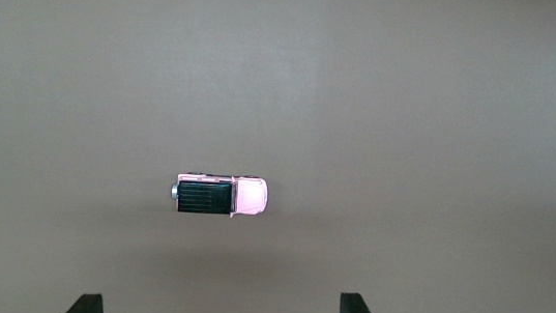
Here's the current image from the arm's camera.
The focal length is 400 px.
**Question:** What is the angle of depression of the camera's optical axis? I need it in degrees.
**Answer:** 82

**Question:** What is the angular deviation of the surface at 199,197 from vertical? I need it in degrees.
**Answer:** 88

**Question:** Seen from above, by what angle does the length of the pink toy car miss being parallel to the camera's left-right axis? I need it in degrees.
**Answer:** 4

